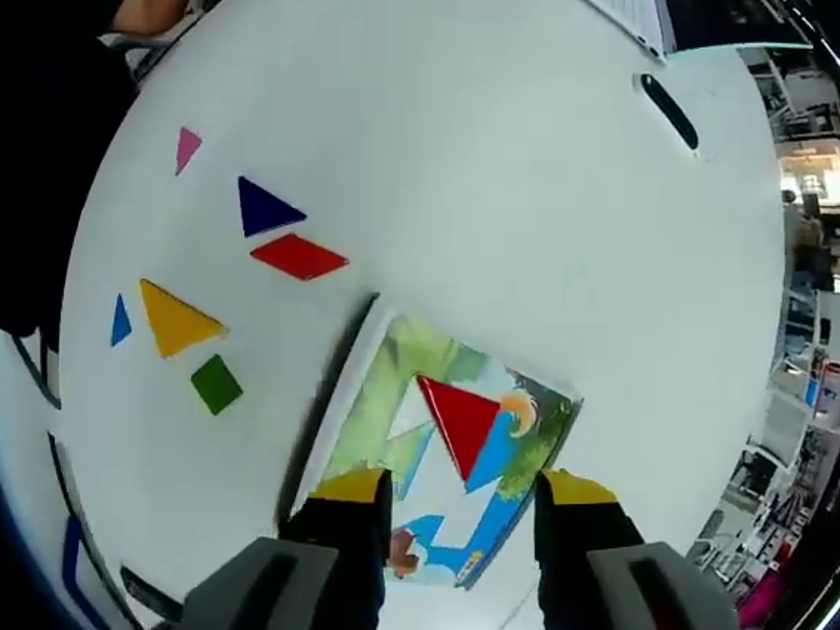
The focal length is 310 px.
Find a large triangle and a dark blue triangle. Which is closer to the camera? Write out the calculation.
Large triangle: pixel (462, 414), depth ~ 19.5 cm
Dark blue triangle: pixel (265, 214), depth ~ 15.7 cm
Comparison: 15.7 < 19.5
Answer: dark blue triangle
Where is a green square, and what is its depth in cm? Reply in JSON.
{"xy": [212, 378], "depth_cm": 15.6}
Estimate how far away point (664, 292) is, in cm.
28.1
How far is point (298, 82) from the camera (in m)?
0.14
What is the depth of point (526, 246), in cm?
21.8
